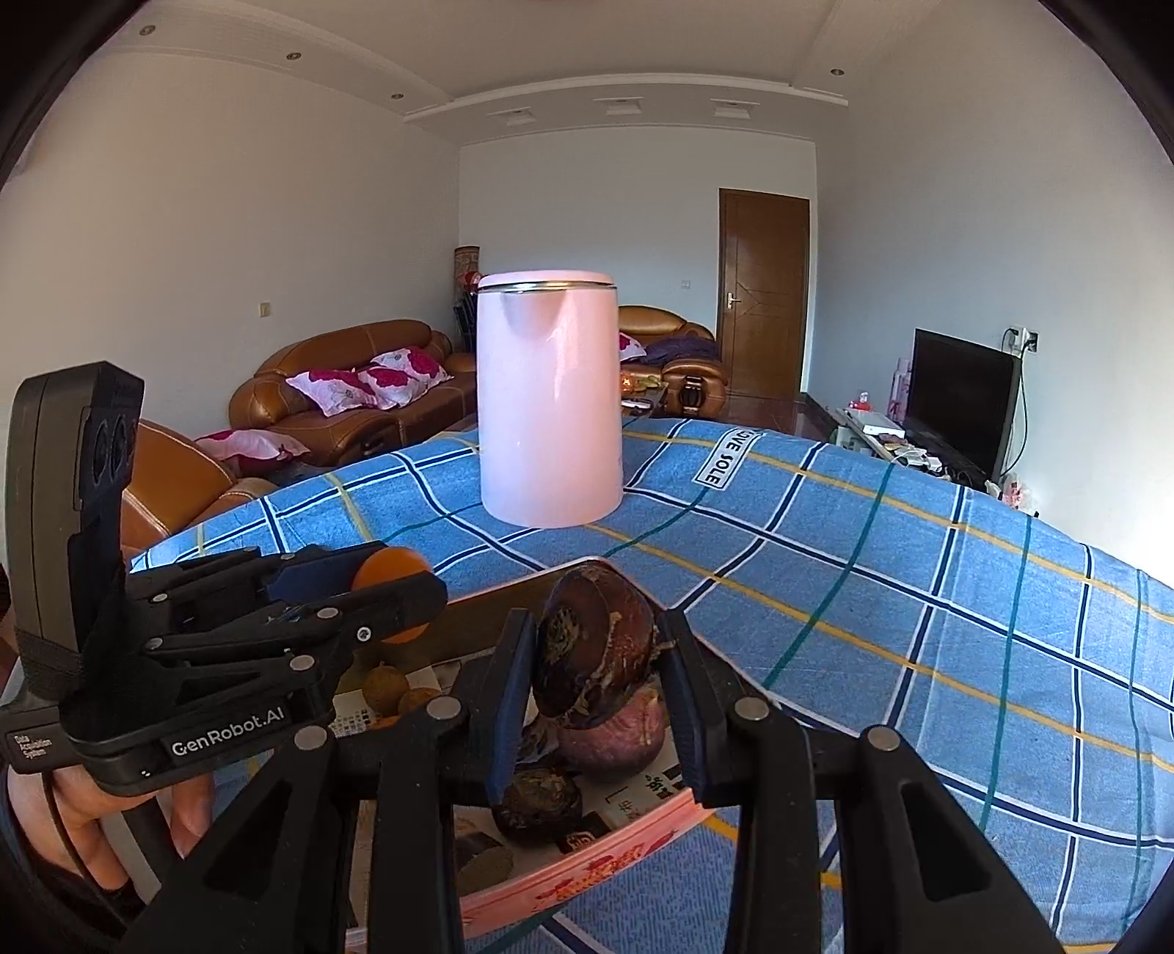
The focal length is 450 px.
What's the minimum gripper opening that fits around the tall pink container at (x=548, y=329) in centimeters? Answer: Width-wise, the tall pink container at (x=548, y=329) comes in at 12.2 cm.
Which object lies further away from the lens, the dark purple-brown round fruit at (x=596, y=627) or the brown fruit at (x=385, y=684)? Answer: When the dark purple-brown round fruit at (x=596, y=627) and the brown fruit at (x=385, y=684) are compared by camera distance, the farther is the brown fruit.
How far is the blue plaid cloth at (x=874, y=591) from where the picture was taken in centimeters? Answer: The distance from the camera to the blue plaid cloth at (x=874, y=591) is 29.0 cm.
